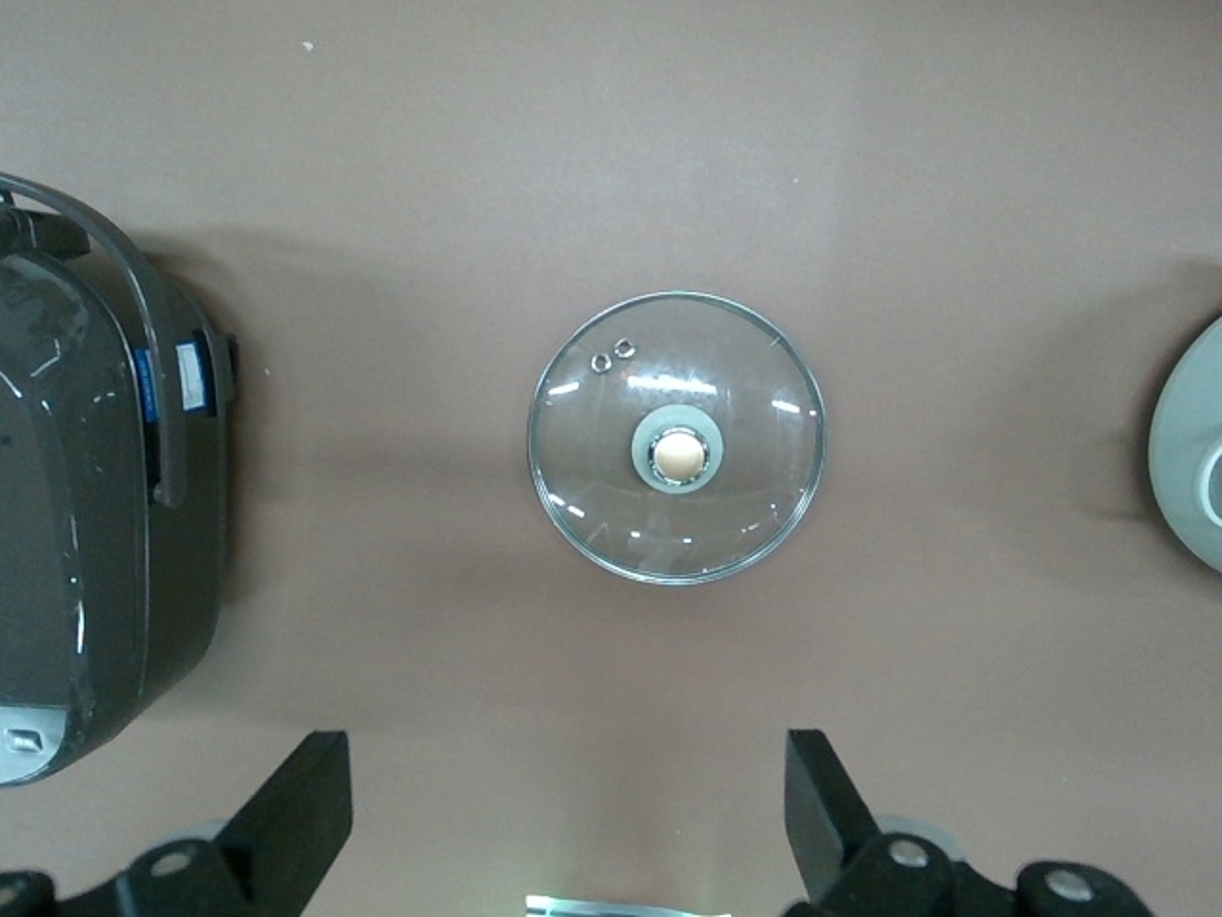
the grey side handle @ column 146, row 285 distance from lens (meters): 0.450
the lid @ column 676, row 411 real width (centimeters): 23.6
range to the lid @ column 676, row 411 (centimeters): 57.2
